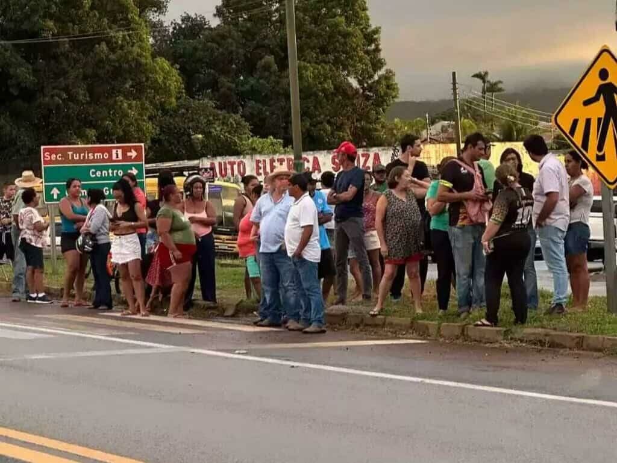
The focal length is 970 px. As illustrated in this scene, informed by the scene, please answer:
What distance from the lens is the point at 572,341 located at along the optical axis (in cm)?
951

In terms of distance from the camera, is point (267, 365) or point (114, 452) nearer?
point (114, 452)

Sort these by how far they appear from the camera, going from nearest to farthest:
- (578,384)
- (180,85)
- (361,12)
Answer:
(578,384), (180,85), (361,12)

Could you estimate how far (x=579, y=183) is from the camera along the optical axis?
1118 centimetres

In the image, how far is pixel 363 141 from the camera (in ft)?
186

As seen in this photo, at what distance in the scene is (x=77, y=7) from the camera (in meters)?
40.3

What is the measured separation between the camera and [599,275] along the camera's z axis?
1831 cm

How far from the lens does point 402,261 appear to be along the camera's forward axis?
37.0 ft

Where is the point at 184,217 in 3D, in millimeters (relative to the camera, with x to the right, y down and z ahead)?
(-1666, -194, 12984)

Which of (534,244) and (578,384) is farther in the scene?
(534,244)

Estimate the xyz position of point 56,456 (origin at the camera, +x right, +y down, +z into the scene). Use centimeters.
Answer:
(-153, 137, 591)

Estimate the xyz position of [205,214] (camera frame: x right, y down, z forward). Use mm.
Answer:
(-1430, -235, 13500)

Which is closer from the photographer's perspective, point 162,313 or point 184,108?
point 162,313

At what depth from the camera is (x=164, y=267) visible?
13328 mm

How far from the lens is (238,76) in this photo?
57.6 m

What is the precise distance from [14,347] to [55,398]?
10.2 feet

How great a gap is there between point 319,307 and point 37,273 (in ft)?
21.1

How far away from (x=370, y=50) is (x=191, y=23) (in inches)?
484

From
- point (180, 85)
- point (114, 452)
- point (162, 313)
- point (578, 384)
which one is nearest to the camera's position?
point (114, 452)

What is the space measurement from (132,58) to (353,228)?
3070 cm

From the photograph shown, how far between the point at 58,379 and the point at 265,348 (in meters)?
2.41

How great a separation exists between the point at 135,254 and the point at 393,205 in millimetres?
3989

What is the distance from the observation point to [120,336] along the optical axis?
37.1 ft
